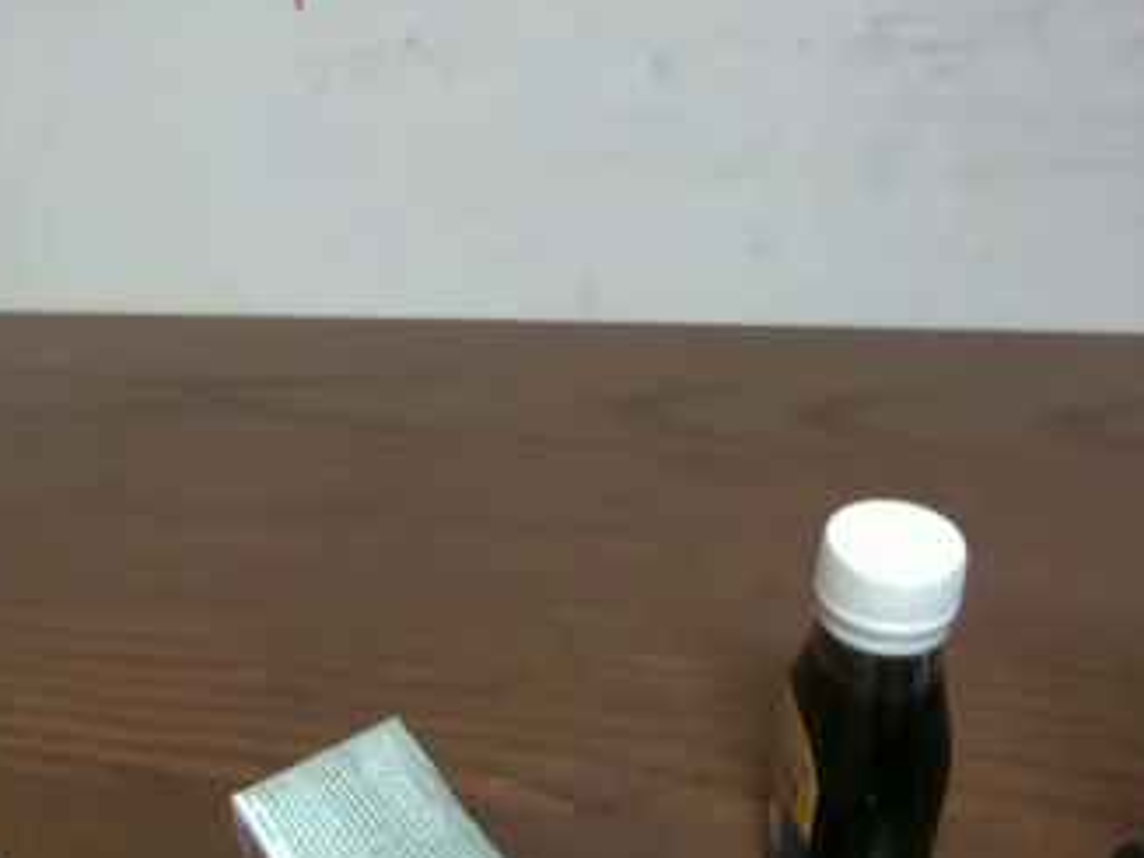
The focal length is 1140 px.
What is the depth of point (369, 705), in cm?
36.1
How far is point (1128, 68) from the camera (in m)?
0.508
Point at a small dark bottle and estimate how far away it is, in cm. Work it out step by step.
Location: (862, 730)
Edge pixels: (778, 722), (949, 739)
Span in pixels = sqrt((949 - 778)**2 + (739 - 722)**2) = 172 px
Physical span ~ 3.7 cm
Depth = focal length * physical span / span in pixels = 1140 * 3.7 / 172 = 24.5 cm
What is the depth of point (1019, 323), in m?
0.579
